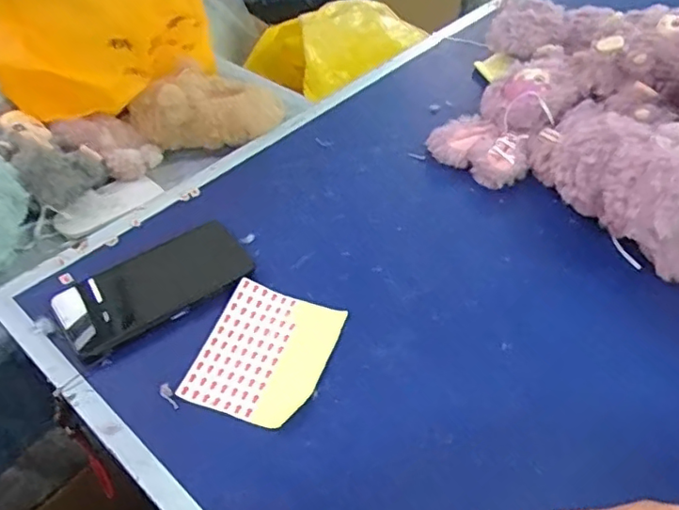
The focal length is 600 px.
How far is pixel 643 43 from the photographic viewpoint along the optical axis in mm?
612

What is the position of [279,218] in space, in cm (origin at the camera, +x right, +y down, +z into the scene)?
(-5.9, -3.6, 59.1)

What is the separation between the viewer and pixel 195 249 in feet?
1.793

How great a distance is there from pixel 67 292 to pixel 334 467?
272 millimetres

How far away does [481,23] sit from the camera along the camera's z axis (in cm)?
87.7

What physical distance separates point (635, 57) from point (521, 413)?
0.388 m

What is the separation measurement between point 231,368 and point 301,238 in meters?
0.152

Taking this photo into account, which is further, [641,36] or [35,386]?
[641,36]

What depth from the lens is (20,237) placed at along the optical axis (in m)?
0.573

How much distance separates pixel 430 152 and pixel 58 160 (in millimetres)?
389

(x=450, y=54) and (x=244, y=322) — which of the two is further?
(x=450, y=54)

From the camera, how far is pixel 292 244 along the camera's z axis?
1.860 feet

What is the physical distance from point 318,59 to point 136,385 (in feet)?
2.226

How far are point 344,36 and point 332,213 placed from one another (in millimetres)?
495

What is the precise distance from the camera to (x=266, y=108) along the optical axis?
688 millimetres

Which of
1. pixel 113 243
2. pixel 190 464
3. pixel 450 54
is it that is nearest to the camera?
pixel 190 464

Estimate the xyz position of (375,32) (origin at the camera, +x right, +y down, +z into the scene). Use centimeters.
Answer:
(5.8, -35.9, 96.7)

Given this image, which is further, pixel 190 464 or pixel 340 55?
pixel 340 55

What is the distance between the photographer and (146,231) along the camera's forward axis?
57.1 centimetres

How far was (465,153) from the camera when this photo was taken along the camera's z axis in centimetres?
64.9

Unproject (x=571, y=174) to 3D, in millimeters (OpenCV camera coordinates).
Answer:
(223, -77, 576)

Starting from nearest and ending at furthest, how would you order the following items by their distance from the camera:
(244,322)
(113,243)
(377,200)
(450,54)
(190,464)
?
(190,464) → (244,322) → (113,243) → (377,200) → (450,54)

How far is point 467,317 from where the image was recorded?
0.520m
